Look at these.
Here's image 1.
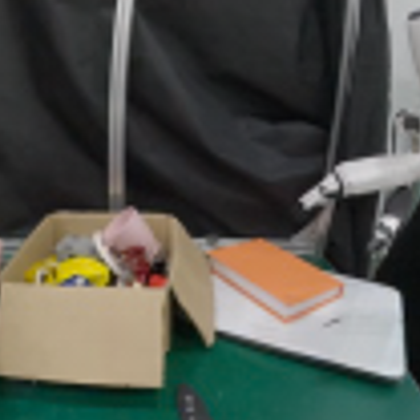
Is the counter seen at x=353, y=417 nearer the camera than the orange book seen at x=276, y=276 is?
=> yes
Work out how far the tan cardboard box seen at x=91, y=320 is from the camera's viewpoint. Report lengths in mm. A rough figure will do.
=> about 407 mm
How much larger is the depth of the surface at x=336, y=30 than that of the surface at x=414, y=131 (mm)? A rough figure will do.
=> about 295 mm
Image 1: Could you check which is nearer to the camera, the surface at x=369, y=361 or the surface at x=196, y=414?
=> the surface at x=196, y=414
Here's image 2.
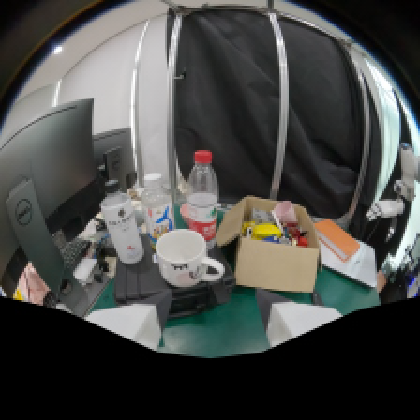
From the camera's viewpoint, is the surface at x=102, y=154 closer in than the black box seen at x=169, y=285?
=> no
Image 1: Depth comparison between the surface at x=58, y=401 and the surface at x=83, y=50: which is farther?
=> the surface at x=83, y=50
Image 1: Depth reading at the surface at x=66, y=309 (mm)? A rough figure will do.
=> about 411 mm
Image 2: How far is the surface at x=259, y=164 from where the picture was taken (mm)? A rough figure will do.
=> about 702 mm
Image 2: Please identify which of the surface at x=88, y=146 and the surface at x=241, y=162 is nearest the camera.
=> the surface at x=88, y=146
